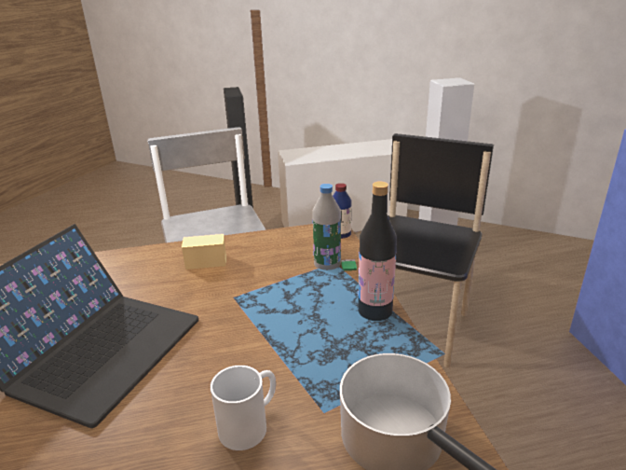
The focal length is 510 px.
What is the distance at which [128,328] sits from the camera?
107.1 cm

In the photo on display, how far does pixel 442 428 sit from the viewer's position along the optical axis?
75.4 cm

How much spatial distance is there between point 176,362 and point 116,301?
262 millimetres

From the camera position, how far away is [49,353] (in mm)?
1008

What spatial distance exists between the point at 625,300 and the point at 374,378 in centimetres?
154.8

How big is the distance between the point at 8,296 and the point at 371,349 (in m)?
0.710

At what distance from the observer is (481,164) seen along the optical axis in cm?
209.5

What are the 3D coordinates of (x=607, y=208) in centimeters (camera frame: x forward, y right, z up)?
(199.5, 115.7, 10.4)

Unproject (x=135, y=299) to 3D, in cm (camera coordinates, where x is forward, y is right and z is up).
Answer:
(116.4, -40.7, -14.9)

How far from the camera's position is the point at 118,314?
1114mm

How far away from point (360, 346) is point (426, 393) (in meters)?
0.195

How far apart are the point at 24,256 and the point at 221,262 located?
0.445m

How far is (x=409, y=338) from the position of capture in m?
1.039

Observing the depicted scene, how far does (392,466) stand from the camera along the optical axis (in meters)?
0.750

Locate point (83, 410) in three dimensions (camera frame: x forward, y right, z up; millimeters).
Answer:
(878, -397, -304)

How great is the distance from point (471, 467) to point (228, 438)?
37.0cm

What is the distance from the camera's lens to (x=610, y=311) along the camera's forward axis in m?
2.052

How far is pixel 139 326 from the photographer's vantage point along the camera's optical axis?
1.075m
